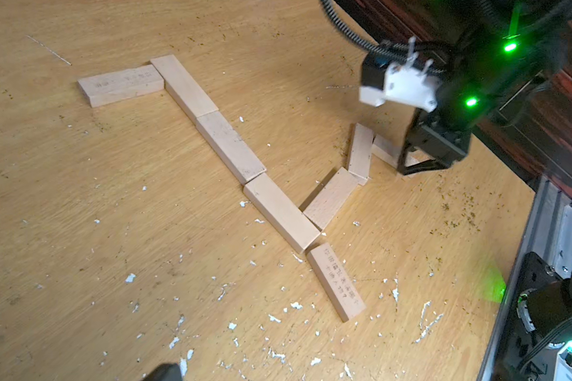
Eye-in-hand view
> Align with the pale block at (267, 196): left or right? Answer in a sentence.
That's left.
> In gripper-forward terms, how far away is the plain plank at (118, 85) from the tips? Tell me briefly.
Looks like 28.7 cm.
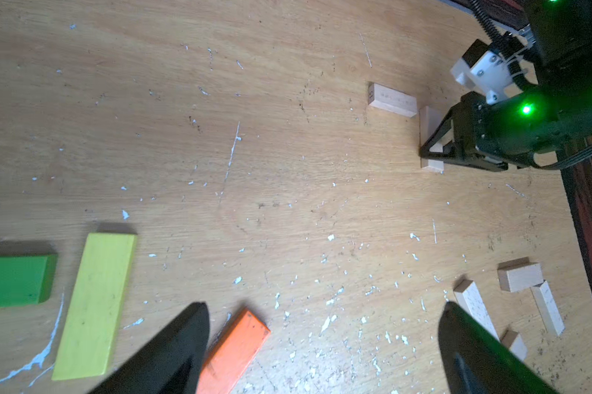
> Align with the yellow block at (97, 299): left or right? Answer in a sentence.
That's left.
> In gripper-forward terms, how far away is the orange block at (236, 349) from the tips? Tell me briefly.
Looks like 6.2 cm.
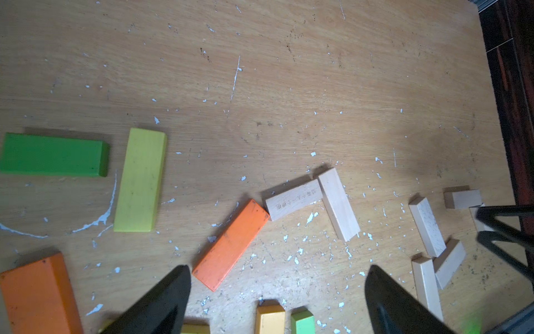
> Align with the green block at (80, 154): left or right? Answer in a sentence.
That's left.
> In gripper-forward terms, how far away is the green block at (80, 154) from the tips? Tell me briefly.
Looks like 8.6 cm.
